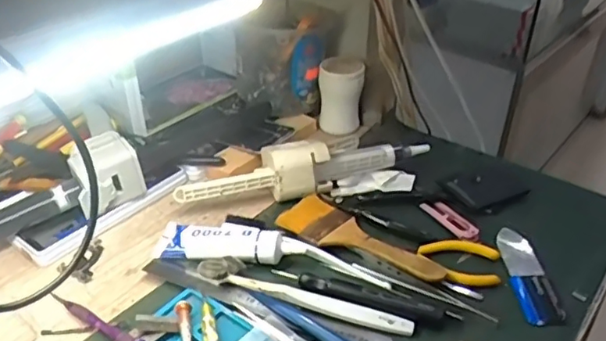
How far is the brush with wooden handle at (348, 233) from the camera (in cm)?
54.5
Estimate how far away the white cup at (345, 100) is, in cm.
72.5
